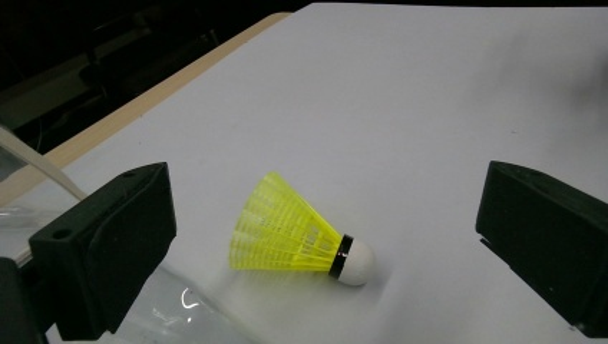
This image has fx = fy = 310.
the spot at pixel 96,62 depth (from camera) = 94.9 cm
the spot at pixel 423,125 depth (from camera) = 28.4 cm
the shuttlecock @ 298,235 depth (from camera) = 17.5 cm
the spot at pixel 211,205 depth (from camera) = 25.3 cm
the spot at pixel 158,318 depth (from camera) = 19.0 cm
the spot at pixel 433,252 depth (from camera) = 19.5 cm
